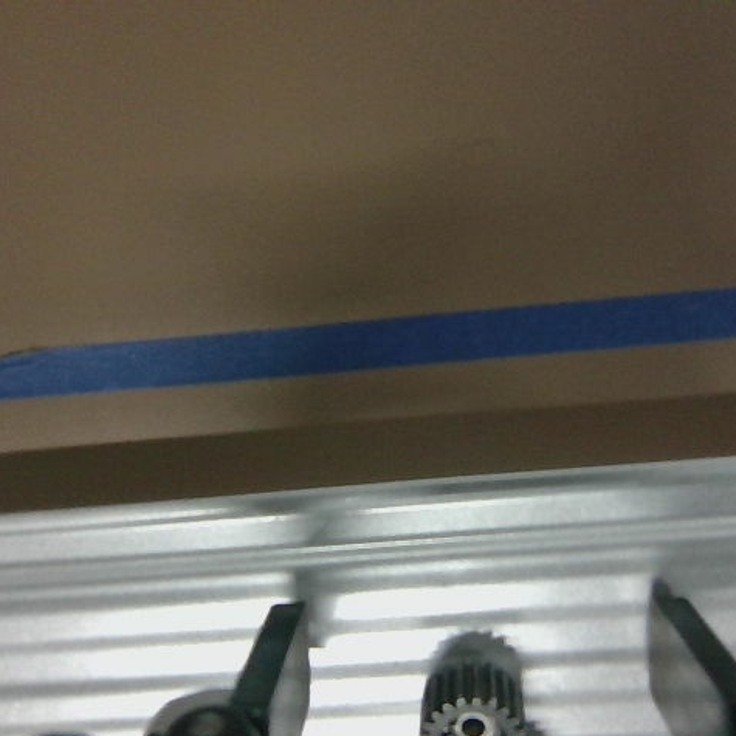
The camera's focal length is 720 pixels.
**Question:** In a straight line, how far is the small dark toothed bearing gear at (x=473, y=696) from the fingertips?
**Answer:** The gap is 2 centimeters.

